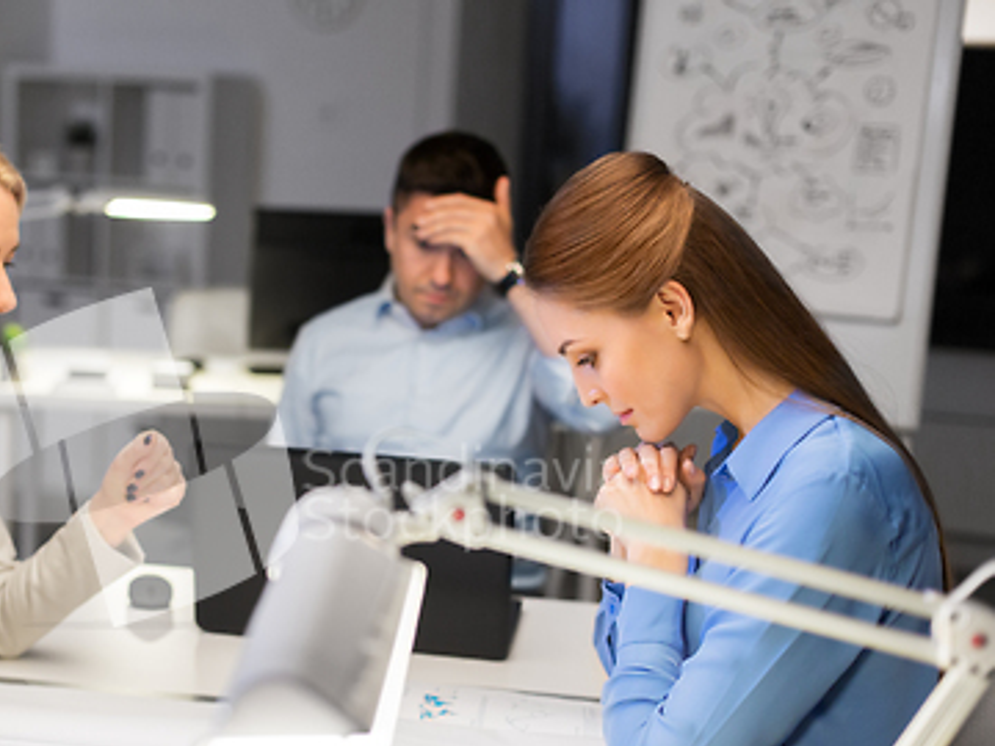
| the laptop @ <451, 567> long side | 37 cm |
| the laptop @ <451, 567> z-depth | 214 cm |
